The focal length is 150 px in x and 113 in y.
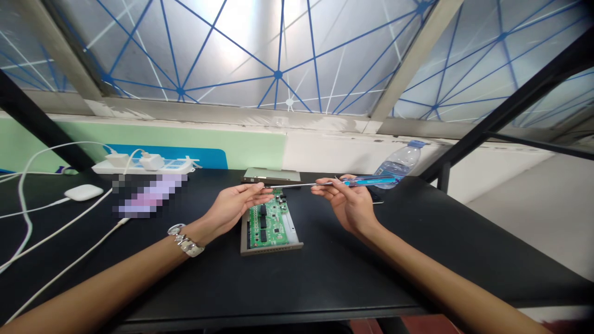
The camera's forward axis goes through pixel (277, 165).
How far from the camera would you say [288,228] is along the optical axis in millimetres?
292

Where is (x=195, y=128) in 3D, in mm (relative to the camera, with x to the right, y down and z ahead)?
(-237, -141, 422)

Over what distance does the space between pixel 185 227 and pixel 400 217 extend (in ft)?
1.54

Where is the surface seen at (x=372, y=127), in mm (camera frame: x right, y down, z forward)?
(321, -173, 497)

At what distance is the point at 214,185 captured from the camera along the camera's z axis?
1.503ft

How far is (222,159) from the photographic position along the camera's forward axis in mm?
477

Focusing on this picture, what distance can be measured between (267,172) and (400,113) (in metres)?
0.55

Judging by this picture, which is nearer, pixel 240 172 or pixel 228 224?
pixel 228 224

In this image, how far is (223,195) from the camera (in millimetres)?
271

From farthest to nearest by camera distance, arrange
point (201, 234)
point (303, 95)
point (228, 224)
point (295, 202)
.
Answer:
point (303, 95) → point (295, 202) → point (228, 224) → point (201, 234)

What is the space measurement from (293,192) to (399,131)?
54.8 cm

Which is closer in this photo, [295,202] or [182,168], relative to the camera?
[295,202]

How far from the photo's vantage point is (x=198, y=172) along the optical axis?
458mm

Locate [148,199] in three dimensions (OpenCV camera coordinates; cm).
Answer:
(-31.0, 10.7, 35.0)

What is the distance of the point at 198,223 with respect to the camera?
214 mm

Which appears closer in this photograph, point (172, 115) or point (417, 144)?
point (417, 144)

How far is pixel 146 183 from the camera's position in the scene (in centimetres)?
35.0

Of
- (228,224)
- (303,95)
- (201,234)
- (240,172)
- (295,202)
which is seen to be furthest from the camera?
(240,172)

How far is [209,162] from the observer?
48.4cm

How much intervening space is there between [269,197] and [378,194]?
35.1cm

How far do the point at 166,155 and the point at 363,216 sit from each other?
56.8cm

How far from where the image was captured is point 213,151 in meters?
0.46

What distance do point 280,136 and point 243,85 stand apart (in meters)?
0.21
